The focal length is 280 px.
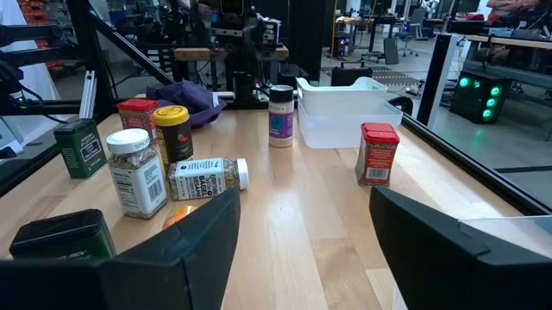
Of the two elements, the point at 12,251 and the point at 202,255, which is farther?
the point at 12,251

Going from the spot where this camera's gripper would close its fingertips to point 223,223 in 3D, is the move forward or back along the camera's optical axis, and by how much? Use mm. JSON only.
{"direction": "back", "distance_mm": 24}

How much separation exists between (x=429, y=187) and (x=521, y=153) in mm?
3016

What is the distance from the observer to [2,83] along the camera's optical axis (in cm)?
66.9

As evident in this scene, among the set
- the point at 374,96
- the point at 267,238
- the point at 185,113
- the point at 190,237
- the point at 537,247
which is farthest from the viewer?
the point at 374,96

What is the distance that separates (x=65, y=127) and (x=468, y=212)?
602 millimetres

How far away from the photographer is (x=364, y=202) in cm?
39.4

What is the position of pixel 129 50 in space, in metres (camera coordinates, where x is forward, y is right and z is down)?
(0.696, -0.370, -0.258)

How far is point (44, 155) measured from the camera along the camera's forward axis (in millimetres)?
511

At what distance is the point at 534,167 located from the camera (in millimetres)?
2394

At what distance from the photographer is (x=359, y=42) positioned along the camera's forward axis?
15.064ft

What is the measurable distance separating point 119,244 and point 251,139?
321 millimetres

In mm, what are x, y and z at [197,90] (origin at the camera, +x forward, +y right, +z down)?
(643, -182, -143)

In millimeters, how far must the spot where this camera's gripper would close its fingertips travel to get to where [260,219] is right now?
264

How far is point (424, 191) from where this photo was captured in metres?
0.421

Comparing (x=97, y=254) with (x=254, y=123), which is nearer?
(x=97, y=254)

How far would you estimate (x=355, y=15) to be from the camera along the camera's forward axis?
14.512ft

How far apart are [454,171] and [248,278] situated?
395 mm

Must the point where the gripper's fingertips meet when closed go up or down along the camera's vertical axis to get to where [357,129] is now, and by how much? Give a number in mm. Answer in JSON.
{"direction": "up", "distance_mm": 61}

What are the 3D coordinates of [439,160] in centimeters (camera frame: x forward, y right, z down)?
(50.6, 29.9, 1.5)

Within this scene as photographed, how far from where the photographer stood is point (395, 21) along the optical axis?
4259 mm

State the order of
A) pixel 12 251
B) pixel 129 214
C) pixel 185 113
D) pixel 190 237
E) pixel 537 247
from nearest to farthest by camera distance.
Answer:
1. pixel 190 237
2. pixel 12 251
3. pixel 537 247
4. pixel 129 214
5. pixel 185 113

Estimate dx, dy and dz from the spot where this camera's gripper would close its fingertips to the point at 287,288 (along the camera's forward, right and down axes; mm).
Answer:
(165, 1, 117)

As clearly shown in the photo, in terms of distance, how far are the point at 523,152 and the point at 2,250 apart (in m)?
3.538

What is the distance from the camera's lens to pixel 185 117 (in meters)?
0.400

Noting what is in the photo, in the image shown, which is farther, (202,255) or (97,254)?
(97,254)

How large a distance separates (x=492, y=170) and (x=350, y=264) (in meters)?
0.320
